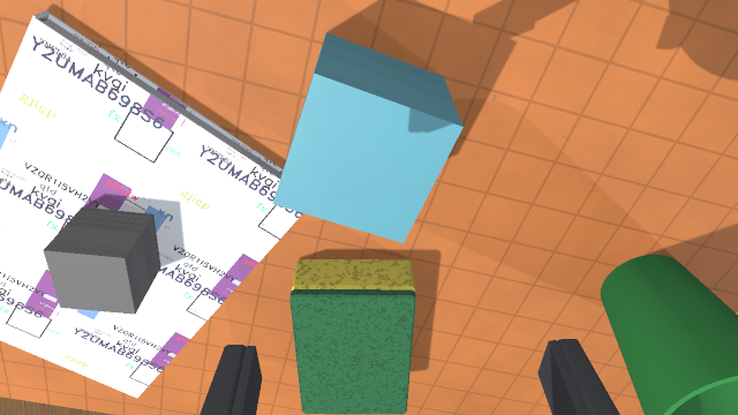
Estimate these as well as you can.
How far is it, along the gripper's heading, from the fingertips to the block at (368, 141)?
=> 8.5 cm
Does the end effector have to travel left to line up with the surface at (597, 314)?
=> No
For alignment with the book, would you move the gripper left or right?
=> Left
